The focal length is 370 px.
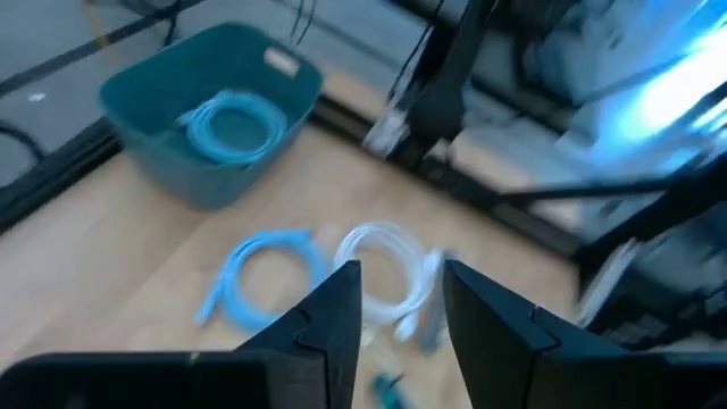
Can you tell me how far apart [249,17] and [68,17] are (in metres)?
0.901

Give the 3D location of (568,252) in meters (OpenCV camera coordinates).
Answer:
(0.363, 0.080, 0.657)

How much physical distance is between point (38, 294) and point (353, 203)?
0.398 meters

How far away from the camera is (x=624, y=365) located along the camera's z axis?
4.1 cm

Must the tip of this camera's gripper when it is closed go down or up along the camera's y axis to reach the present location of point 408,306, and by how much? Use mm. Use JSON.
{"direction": "down", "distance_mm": 113}

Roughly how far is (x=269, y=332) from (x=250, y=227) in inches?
18.34

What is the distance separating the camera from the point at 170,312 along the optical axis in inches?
16.38

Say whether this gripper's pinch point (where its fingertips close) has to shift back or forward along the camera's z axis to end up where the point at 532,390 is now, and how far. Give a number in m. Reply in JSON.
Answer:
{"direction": "back", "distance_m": 0.050}

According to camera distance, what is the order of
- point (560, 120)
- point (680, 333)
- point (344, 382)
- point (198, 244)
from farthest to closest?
point (560, 120), point (680, 333), point (198, 244), point (344, 382)

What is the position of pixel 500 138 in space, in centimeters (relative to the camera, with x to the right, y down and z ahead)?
(29.8, -15.7, 81.6)

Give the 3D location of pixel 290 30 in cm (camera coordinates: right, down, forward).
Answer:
(-47.6, -111.0, 227.8)

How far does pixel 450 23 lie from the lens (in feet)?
2.556

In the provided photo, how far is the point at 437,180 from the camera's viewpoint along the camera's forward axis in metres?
0.654

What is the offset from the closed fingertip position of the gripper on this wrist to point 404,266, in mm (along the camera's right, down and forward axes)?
(47, 67, 439)

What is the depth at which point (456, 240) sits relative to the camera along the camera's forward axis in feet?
2.001

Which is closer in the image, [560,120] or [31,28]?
[560,120]

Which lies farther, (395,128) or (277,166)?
(395,128)

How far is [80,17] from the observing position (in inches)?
71.76

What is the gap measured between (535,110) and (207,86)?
70.4cm

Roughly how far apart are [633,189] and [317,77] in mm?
511

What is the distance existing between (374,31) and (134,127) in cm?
236.4

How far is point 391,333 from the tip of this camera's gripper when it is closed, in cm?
40.2

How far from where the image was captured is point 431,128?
1.888 feet

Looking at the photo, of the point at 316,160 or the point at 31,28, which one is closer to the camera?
the point at 316,160

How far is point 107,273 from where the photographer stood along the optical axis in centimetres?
41.9

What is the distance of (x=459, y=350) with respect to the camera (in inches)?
3.63

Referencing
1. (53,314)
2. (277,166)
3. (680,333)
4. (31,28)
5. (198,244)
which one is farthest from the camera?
(31,28)
